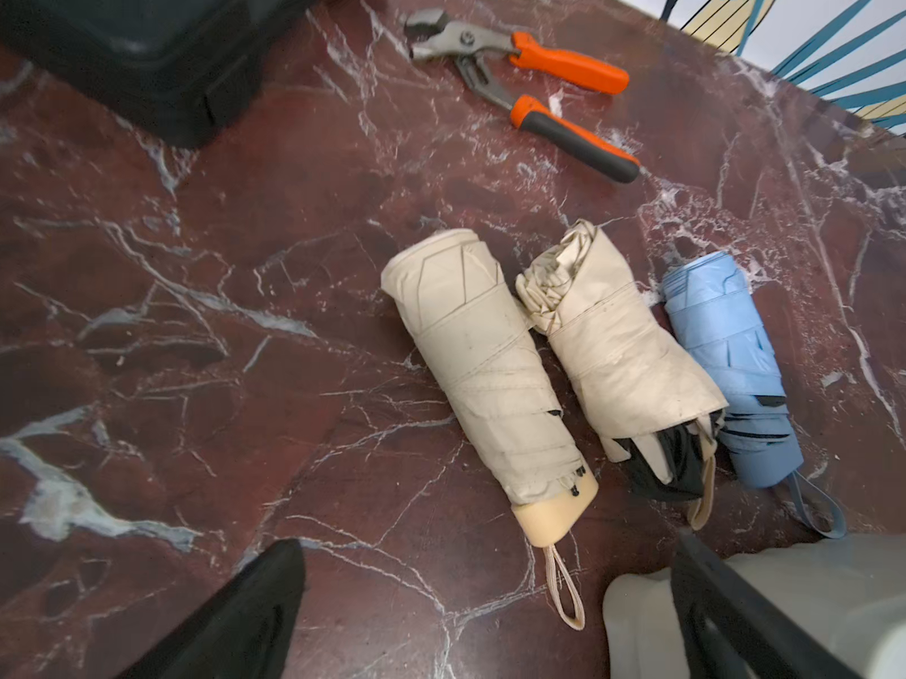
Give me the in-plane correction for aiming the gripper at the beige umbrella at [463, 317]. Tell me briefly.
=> Approximately 1 centimetre left and 1 centimetre up.
